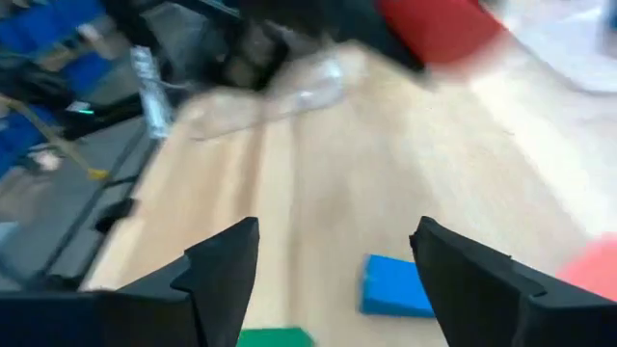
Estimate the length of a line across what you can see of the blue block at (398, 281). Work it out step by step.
Real size ~ 3.2 cm
Edge pixels: (396, 315), (400, 261)
Size in pixels = sqrt((400 - 396)**2 + (315 - 261)**2) = 54 px
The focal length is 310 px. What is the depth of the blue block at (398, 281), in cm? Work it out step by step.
Depth = focal length * real size / size in pixels = 310 * 3.2 / 54 = 18.4 cm
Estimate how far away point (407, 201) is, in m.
0.250
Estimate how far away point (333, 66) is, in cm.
46.5
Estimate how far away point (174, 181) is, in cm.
39.3
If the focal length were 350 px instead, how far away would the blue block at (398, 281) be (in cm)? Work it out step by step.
Depth = focal length * real size / size in pixels = 350 * 3.2 / 54 = 20.7 cm
